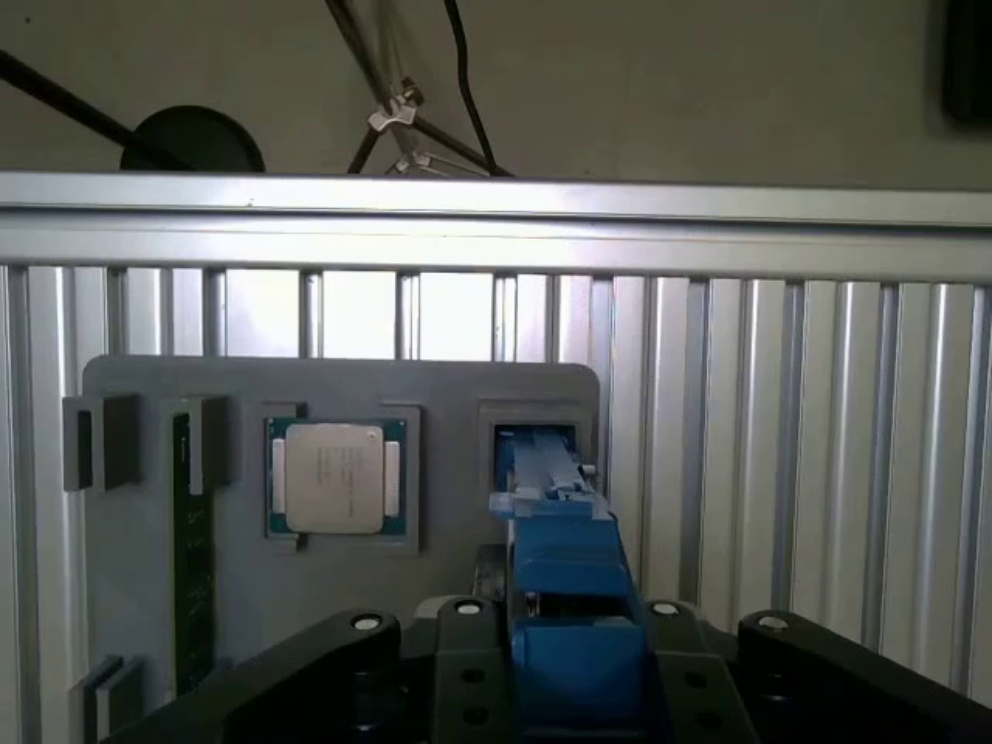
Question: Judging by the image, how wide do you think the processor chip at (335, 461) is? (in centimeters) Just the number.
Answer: 3.8

